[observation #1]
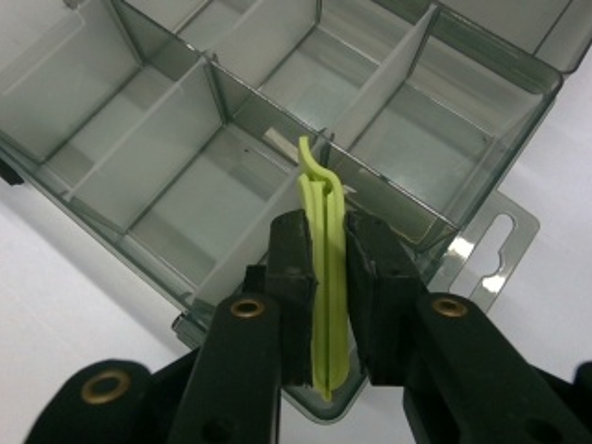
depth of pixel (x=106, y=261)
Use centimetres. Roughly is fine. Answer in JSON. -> {"result_cm": 15}
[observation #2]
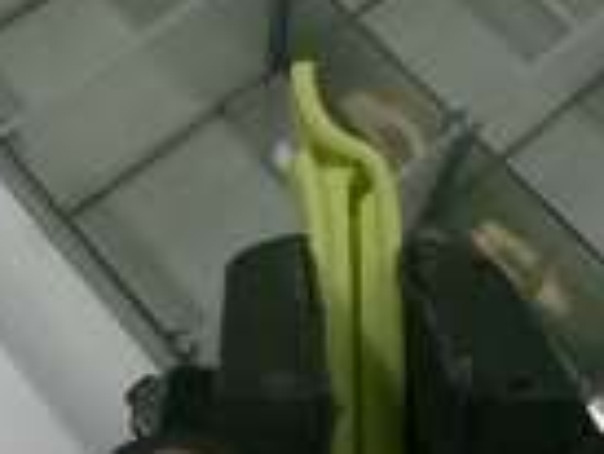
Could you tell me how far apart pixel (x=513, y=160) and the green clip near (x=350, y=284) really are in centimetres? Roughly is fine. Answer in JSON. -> {"result_cm": 13}
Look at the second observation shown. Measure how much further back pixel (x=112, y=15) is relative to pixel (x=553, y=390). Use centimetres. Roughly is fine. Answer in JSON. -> {"result_cm": 15}
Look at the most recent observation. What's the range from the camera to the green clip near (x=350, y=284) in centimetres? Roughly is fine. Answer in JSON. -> {"result_cm": 9}
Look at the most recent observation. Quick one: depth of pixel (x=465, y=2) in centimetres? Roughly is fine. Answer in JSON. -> {"result_cm": 23}
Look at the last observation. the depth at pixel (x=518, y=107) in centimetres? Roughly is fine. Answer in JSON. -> {"result_cm": 19}
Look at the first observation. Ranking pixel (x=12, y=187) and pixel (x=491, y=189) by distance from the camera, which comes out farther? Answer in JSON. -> {"result": "pixel (x=12, y=187)"}
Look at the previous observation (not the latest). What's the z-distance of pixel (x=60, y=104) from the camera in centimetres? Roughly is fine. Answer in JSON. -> {"result_cm": 15}
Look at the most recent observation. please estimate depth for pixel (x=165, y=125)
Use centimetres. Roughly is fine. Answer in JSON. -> {"result_cm": 20}
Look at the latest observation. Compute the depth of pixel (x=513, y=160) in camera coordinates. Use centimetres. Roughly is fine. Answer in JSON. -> {"result_cm": 21}
